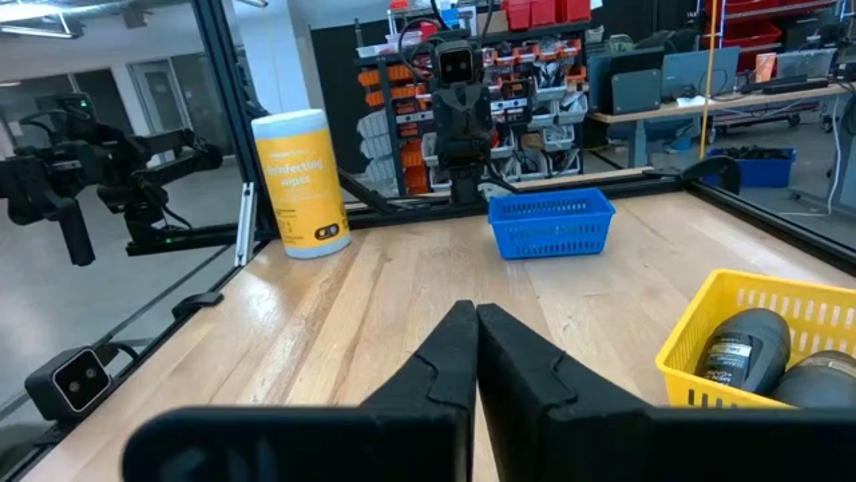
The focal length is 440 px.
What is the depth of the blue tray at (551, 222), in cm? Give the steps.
Physical size ≈ 13.4 cm
Edges: (493, 227), (610, 220)
Size in pixels = sqrt((610 - 493)^2 + (227 - 220)^2) = 117 px
Depth = focal length * physical size / size in pixels = 440 * 13.4 / 117 = 50.4 cm
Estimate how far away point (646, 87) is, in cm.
186.8
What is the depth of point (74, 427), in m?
0.37
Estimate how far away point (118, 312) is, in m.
2.35
